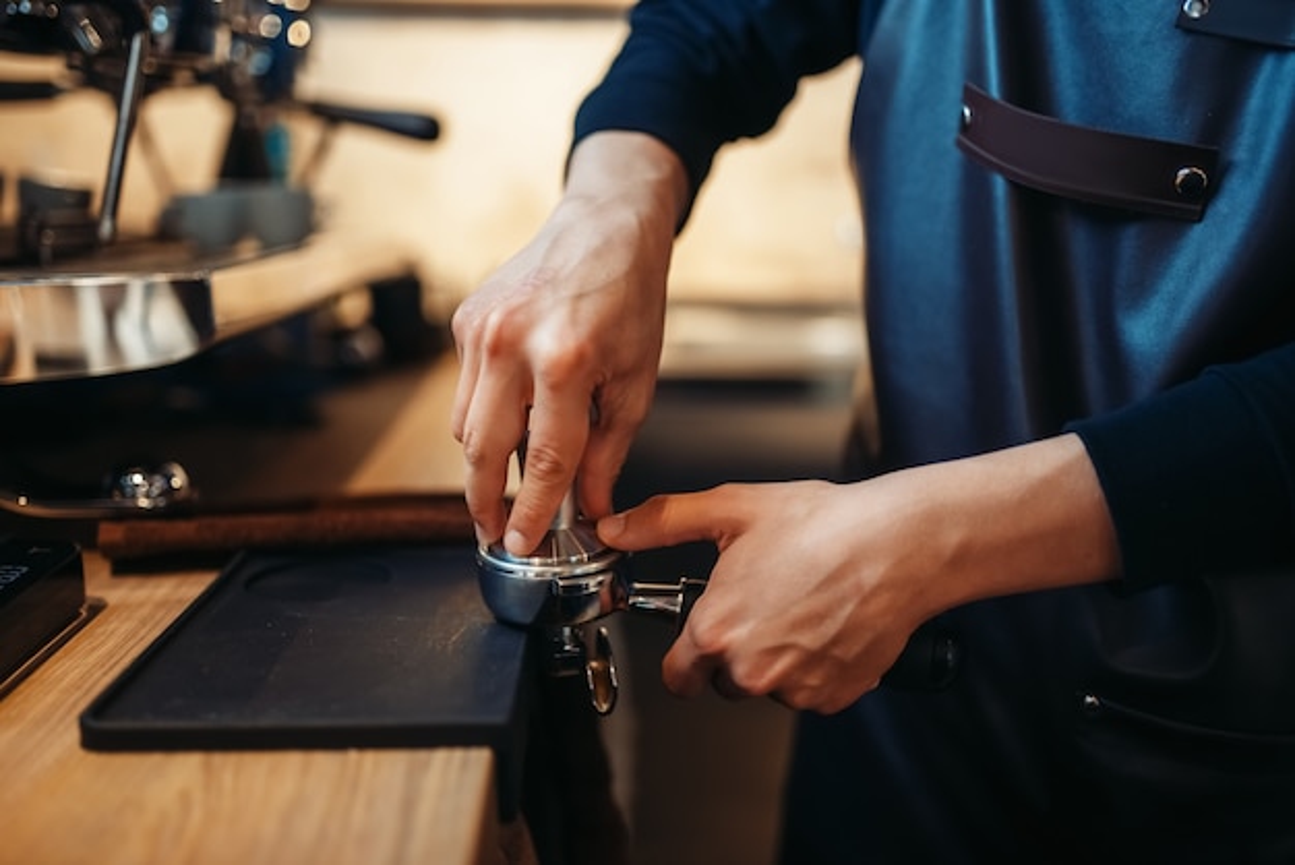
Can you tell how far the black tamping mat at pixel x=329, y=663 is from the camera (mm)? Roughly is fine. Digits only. 788
